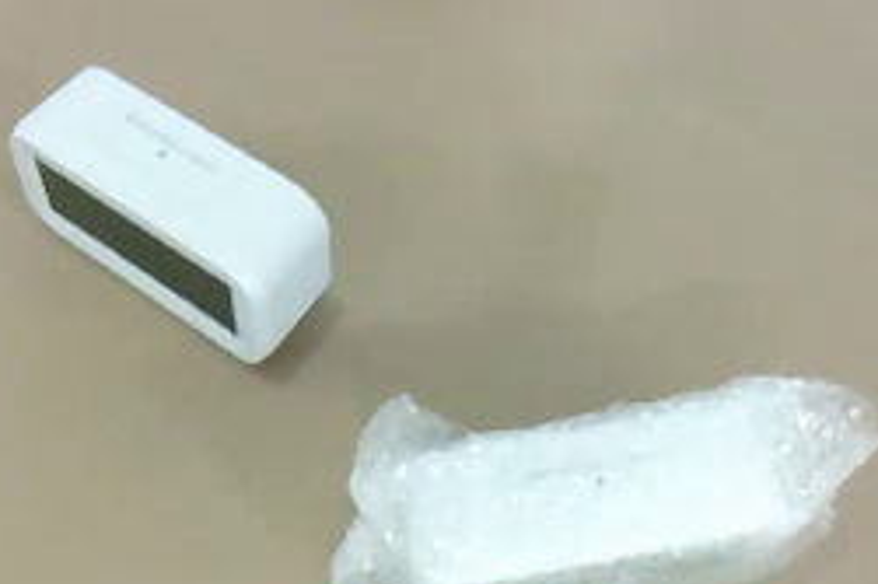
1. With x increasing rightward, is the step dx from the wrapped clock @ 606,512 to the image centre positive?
no
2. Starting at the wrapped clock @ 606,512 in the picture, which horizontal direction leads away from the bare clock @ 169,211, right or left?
right
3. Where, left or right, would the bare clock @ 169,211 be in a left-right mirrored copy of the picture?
right
